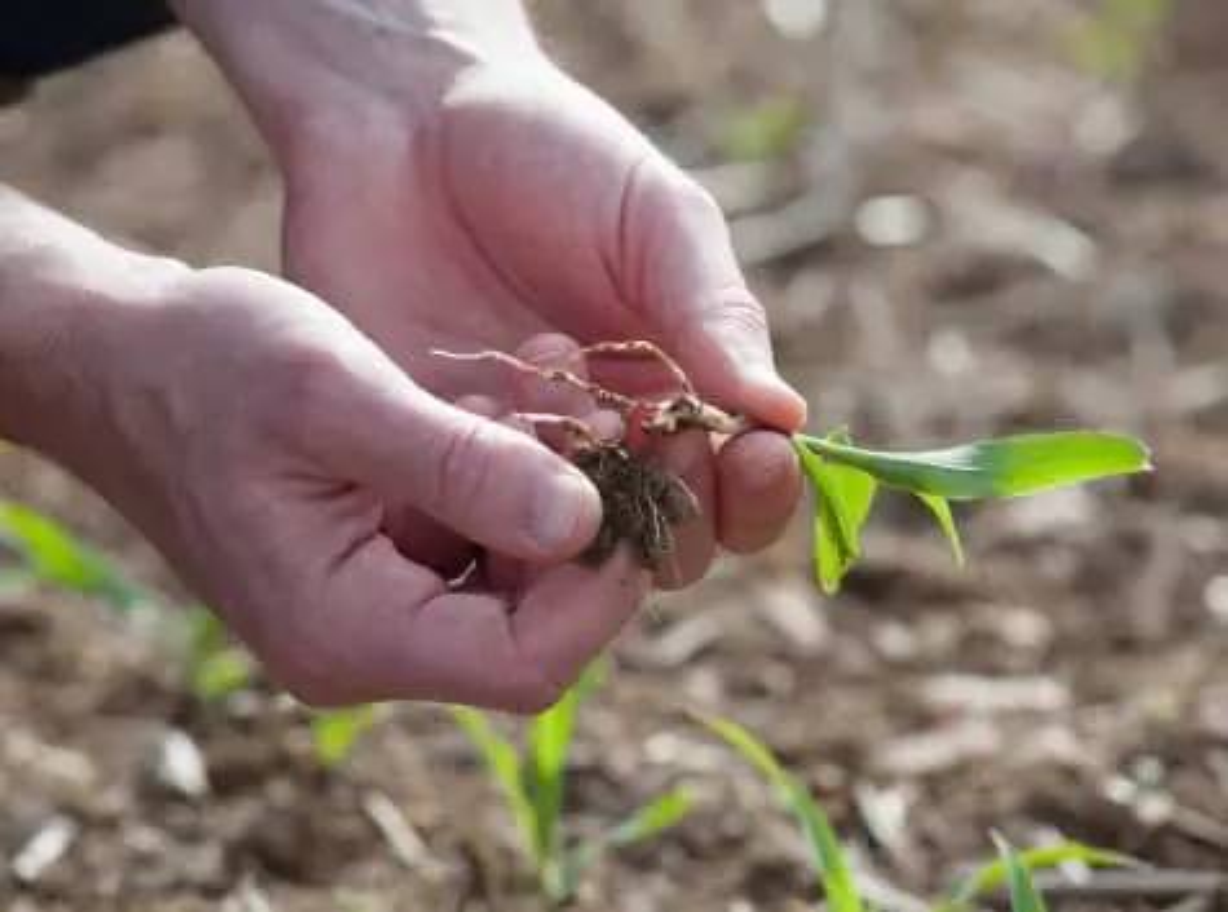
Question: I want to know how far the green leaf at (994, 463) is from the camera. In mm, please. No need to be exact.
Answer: About 805 millimeters

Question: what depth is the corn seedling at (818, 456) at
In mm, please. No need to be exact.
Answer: About 821 millimeters

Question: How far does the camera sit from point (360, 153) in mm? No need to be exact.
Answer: About 919 millimeters

